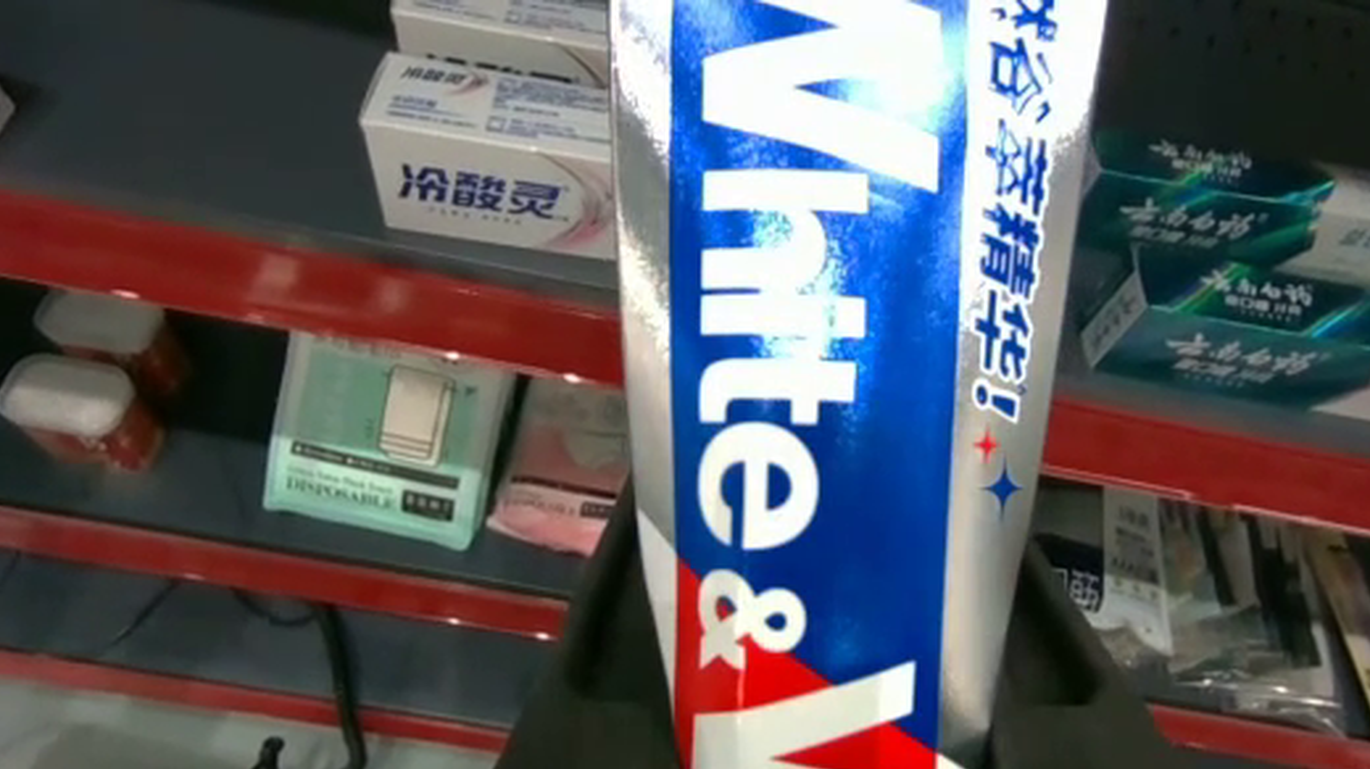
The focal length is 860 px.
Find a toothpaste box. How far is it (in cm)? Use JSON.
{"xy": [488, 140], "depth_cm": 33.4}
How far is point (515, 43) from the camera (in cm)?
36.9
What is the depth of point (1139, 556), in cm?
73.8
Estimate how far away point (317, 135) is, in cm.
39.4
